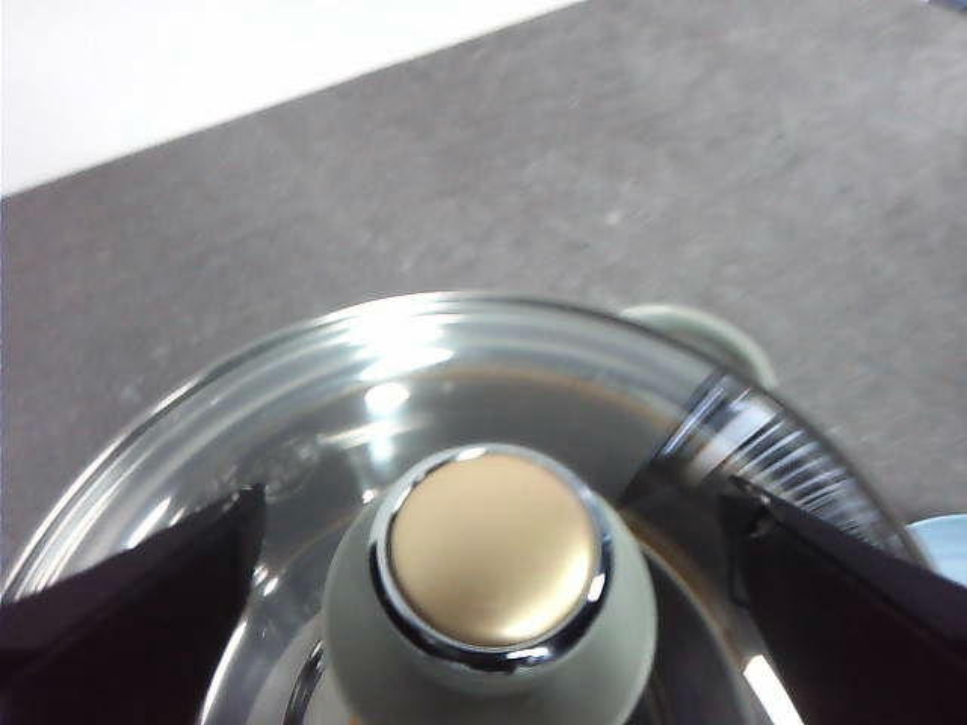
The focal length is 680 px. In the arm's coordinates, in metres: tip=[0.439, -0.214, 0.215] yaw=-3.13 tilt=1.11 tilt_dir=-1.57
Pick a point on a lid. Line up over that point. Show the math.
Lid: at (321, 414)
Where the gripper would land: (494, 517)
Offset right in the image ≈ -0.058 m
Offset up in the image ≈ 0.074 m
Image right, in the arm's axes = (cos(yaw), sin(yaw)) = (cos(-3.13), sin(-3.13)) = (-1.000, -0.012)
Image up, in the arm's axes = (-sin(yaw), cos(yaw)) = (0.012, -1.000)
Move = offset right × image right + offset up × image up = -0.058 × (-1.000, -0.012) + 0.074 × (0.012, -1.000) = (0.059, -0.073) m
New position = tip + move = (0.439, -0.214) + (0.059, -0.073) = (0.498, -0.287) m
Length of the move = √(0.059² + (-0.073)²) = 0.094 m
Already lined up (within 0.02 m)? 0.094 ≥ 0.02, so no
